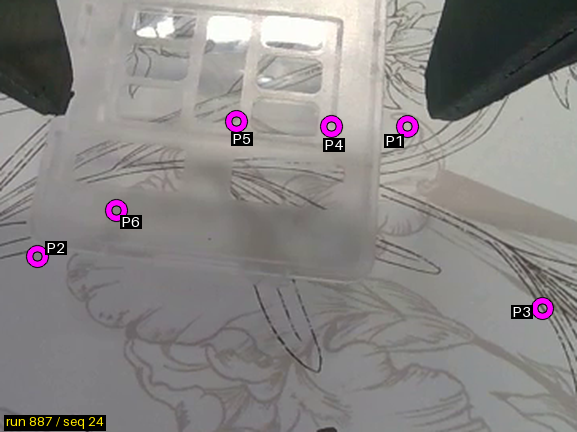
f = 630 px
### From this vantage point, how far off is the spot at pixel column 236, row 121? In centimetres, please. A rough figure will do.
approx. 18 cm

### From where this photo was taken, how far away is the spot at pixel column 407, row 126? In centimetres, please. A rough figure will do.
approx. 18 cm

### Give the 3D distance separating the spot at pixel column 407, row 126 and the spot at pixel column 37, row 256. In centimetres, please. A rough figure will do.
approx. 11 cm

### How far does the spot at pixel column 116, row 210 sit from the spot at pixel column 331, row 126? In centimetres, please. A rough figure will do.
approx. 7 cm

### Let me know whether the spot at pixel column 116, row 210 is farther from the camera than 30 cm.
no

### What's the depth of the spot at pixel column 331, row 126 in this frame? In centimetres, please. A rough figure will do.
approx. 18 cm

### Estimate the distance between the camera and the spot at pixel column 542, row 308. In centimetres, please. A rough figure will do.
approx. 17 cm

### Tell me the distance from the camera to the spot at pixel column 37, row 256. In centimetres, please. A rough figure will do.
approx. 17 cm

